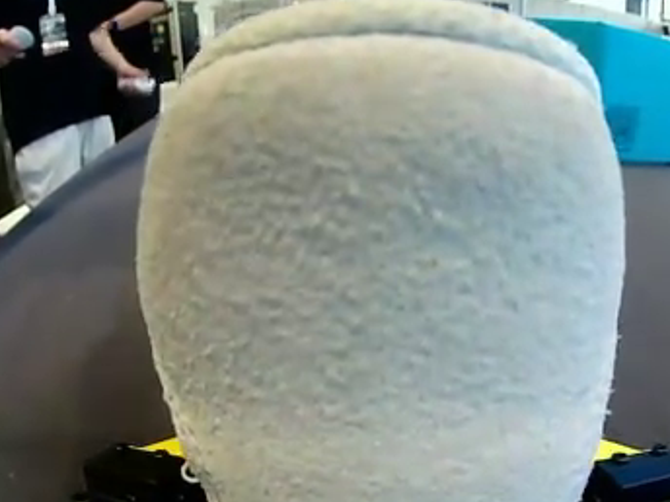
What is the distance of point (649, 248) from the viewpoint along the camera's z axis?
203mm

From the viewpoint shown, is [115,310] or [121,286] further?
[121,286]

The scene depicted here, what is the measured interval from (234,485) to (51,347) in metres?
0.20

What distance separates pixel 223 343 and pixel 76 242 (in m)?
0.33

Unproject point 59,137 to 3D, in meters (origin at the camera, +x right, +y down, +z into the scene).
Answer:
(-0.751, -0.315, 0.895)

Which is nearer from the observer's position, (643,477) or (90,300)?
(643,477)

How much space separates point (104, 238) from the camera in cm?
30.2

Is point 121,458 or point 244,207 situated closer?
point 244,207

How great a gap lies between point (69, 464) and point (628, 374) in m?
0.23

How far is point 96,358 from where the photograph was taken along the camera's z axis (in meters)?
0.18

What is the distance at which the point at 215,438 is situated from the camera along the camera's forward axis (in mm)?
55

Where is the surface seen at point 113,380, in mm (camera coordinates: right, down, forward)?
(-105, 57, 165)

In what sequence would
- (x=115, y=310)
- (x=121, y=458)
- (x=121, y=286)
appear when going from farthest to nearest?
(x=121, y=286)
(x=115, y=310)
(x=121, y=458)

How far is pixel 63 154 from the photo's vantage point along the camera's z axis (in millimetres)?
921

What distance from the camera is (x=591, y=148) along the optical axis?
0.142 ft

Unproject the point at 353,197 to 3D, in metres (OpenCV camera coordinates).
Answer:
(0.002, -0.006, 0.044)

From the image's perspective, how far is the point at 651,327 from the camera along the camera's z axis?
14.8 centimetres

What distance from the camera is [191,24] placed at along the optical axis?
4115mm

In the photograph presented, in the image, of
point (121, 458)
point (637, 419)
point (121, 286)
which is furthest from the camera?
point (121, 286)

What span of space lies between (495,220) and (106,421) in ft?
0.56

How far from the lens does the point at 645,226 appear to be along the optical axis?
0.740ft

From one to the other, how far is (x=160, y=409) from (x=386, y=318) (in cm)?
14.0
